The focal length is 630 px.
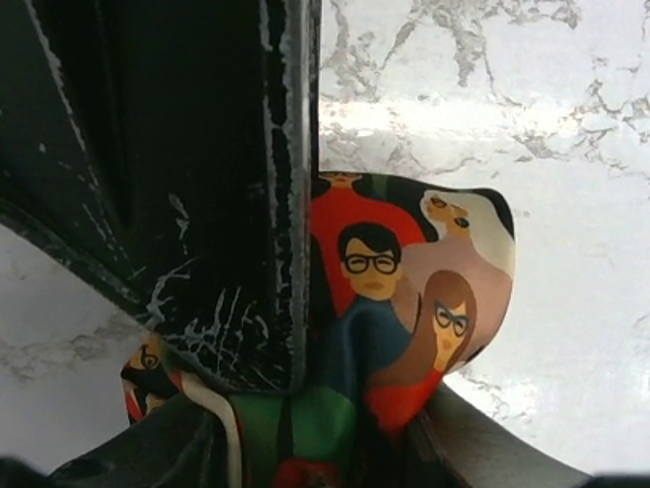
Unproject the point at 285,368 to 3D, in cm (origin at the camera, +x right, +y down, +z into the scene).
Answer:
(-0.6, 1.9, 9.4)

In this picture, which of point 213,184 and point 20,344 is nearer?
point 213,184

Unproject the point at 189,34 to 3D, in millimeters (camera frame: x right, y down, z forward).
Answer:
(-13, -21, 63)

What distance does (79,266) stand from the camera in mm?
83

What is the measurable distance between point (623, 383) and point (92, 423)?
145mm

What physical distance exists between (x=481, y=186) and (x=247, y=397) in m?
0.095

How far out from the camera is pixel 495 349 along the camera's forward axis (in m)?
0.169

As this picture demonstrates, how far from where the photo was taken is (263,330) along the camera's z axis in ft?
0.293

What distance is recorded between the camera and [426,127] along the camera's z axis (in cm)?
16.3

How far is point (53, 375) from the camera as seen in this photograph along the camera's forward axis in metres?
0.151

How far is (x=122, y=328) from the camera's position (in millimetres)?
154

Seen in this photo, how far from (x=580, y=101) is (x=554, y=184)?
0.023 m

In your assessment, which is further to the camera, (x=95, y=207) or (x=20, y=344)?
(x=20, y=344)

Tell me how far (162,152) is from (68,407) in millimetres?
104

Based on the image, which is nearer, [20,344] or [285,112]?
[285,112]

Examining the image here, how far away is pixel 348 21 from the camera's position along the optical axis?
0.159 metres

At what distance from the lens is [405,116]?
0.162 metres
